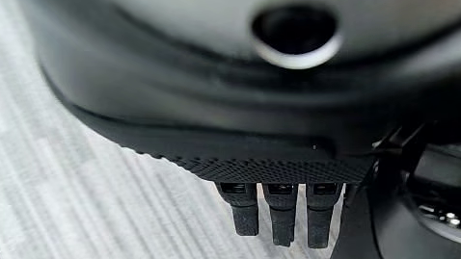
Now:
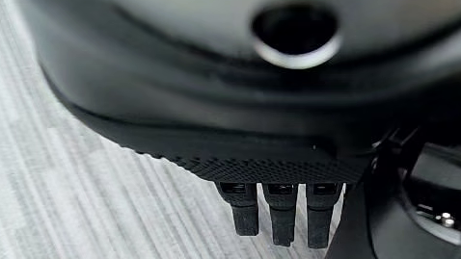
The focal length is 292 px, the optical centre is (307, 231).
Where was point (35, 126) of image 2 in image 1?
[25, 137]
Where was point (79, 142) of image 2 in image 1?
[71, 153]
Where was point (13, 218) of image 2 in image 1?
[12, 233]
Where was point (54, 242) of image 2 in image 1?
[54, 256]
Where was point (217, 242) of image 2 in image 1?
[214, 251]
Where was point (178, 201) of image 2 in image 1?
[174, 211]
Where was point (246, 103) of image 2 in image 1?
on the gripper
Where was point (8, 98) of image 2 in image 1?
out of view
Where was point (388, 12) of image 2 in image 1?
on the gripper
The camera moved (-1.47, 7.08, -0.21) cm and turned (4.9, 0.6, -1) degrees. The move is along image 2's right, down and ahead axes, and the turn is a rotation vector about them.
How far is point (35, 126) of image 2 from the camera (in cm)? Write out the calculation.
Match in image 1: (25, 137)
Lens distortion: small
With the camera's turn undone = (25, 137) rotated by (-4.9, -0.6, 1) degrees = (27, 158)
Disparity in y = 158 - 126 = 32 px
Pixels from centre = 158 - 231 = -73 px
Depth = (focal length × move down - pixels from centre × move ahead) / disparity = (292 × 7.08 - (-73) × (-0.21)) / 32 = (2067.36 - 15.33) / 32 = 2052.03 / 32 = 64.1 cm
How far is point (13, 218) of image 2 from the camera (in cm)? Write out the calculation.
Match in image 1: (12, 233)
Lens distortion: small
With the camera's turn undone = (12, 233) rotated by (-4.9, -0.6, 1) degrees = (4, 253)
Disparity in y = 253 - 218 = 35 px
Pixels from centre = 253 - 231 = 22 px
Depth = (focal length × move down - pixels from centre × move ahead) / disparity = (292 × 7.08 - 22 × (-0.21)) / 35 = (2067.36 - (-4.62)) / 35 = 2071.98 / 35 = 59.2 cm
